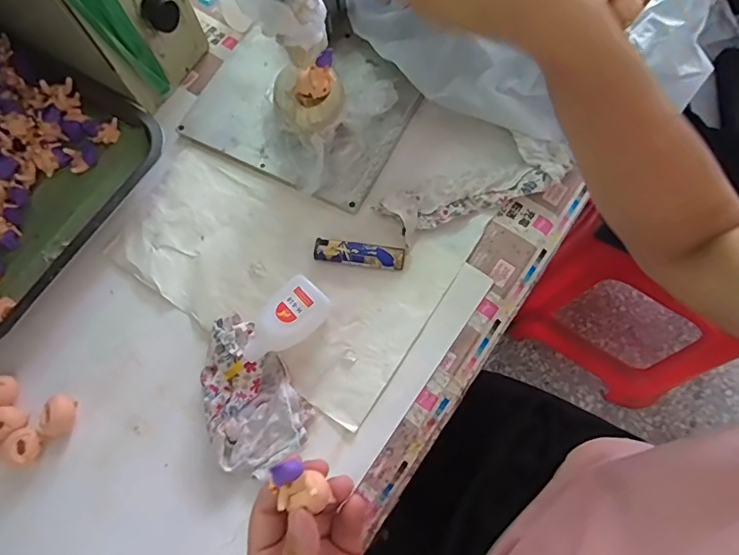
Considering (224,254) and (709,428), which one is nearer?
(224,254)

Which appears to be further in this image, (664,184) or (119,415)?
(119,415)

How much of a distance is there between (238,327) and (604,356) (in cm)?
78.2

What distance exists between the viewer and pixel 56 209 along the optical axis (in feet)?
1.508

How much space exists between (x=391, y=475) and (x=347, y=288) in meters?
0.159

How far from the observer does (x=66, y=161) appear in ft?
1.525

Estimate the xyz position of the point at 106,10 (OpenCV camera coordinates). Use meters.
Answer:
(-0.214, -0.218, 0.399)

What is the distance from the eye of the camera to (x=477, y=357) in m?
0.421

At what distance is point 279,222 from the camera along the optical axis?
0.456 m

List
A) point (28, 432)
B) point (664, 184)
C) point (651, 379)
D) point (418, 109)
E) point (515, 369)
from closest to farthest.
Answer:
1. point (664, 184)
2. point (28, 432)
3. point (418, 109)
4. point (651, 379)
5. point (515, 369)

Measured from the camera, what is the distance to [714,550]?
0.896 feet

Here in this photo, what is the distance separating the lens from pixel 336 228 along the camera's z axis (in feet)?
1.477

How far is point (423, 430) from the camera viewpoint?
15.76 inches

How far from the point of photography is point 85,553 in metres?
0.382

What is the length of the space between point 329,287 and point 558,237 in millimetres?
216

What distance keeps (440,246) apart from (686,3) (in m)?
0.277

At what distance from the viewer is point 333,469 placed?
15.24 inches

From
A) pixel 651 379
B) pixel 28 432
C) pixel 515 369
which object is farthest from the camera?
pixel 515 369

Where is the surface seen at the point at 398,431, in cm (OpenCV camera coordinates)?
(2.4, 12.5, 39.7)

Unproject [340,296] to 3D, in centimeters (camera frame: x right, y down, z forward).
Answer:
(-2.6, 1.7, 43.3)

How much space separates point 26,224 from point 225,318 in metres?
0.215

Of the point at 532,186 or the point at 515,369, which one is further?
the point at 515,369

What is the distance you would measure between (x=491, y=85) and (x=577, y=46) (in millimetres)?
194
